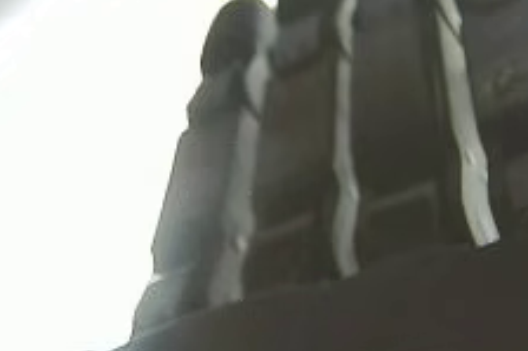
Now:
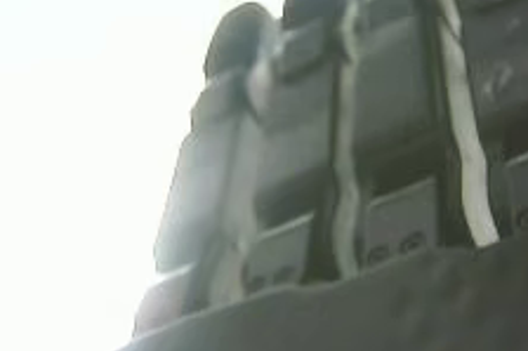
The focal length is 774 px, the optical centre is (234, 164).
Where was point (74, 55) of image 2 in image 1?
out of view
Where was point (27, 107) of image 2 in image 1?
[146, 46]
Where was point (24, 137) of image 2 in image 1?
[140, 75]
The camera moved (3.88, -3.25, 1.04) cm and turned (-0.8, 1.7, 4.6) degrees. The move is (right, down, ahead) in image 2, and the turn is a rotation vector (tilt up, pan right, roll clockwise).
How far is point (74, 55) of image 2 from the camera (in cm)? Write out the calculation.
Match in image 1: out of view, so can't triangulate
Estimated depth ≈ 36.2 cm
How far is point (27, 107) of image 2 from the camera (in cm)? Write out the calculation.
Match in image 1: (146, 46)
Lens distortion: small
With the camera's turn undone = (146, 46) rotated by (0.8, -1.7, -4.6) degrees = (113, 43)
Parallax in x = 113 − 27 = 86 px
Pixels from centre = 113 − 234 = -121 px
Depth = (focal length × move right − pixels from centre × move ahead) ÷ parallax = (774 × 3.88 − (-121) × 1.04) ÷ 86 = (3003.12 − (-125.84)) ÷ 86 = 3128.96 ÷ 86 = 36.4 cm
